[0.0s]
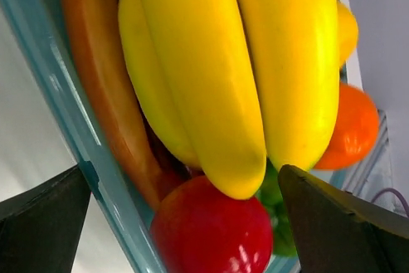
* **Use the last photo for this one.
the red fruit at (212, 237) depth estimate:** 156 millimetres.
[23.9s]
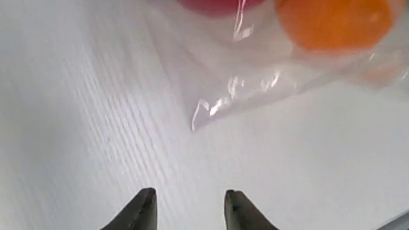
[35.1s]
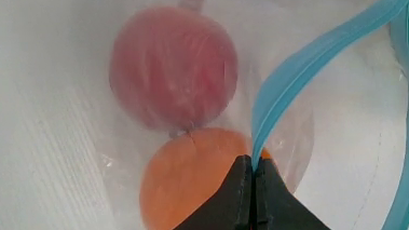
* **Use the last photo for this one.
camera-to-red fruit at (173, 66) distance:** 286 millimetres.
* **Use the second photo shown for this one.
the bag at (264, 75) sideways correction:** Right: 48 millimetres.
